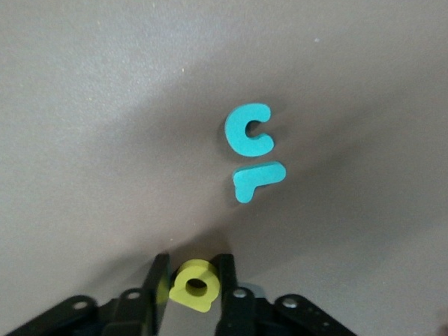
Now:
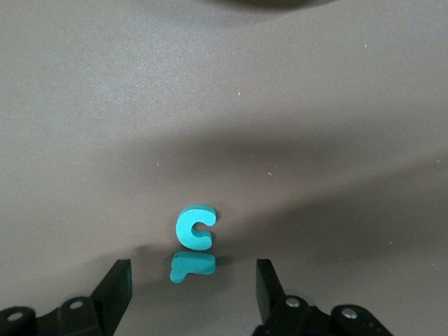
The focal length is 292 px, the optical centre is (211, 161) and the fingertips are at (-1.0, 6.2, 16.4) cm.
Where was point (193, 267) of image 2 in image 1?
[259, 178]
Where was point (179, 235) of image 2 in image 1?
[233, 142]
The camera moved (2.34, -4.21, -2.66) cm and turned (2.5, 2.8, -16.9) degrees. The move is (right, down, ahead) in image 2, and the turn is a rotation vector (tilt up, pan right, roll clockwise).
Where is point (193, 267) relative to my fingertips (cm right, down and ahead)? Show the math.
Match in image 1: (259, 178)
Lens distortion: small
Corrected for the turn = (259, 178) rotated by (-2.5, -2.8, 16.9) degrees = (236, 202)
Disparity in y = 202 - 267 = -65 px
Pixels from centre = 202 - 161 = 41 px
Depth = (focal length * move down - pixels from centre * move ahead) / disparity = (292 * (-4.21) - 41 * (-2.66)) / (-65) = (-1229.32 - (-109.06)) / (-65) = -1120.26 / (-65) = 17.2 cm
Right of the camera = (x - centre x) * depth / focal length = (193 - 211) * 17.2 / 292 = -1.1 cm
Down from the camera = (y - centre y) * depth / focal length = (267 - 161) * 17.2 / 292 = 6.2 cm
Offset = (right, down, depth) - fingertips = (-1.1, 6.2, 17.2) - (-1.0, 6.2, 16.4) = (-0.1, 0.0, 0.8) cm
Is that point where the fingertips would close? maybe
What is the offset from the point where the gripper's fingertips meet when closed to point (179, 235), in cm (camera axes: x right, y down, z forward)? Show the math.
Match in image 1: (233, 142)
Lens distortion: small
Corrected for the turn = (233, 142) rotated by (-2.5, -2.8, 16.9) degrees = (222, 160)
Disparity in y = 160 - 235 = -75 px
Pixels from centre = 160 - 161 = -1 px
Depth = (focal length * move down - pixels from centre * move ahead) / disparity = (292 * (-4.21) - (-1) * (-2.66)) / (-75) = (-1229.32 - 2.66) / (-75) = -1231.98 / (-75) = 16.4 cm
Right of the camera = (x - centre x) * depth / focal length = (179 - 211) * 16.4 / 292 = -1.8 cm
Down from the camera = (y - centre y) * depth / focal length = (235 - 161) * 16.4 / 292 = 4.2 cm
Offset = (right, down, depth) - fingertips = (-1.8, 4.2, 16.4) - (-1.0, 6.2, 16.4) = (-0.8, -2.0, 0.0) cm
Is that point where the fingertips would close? no
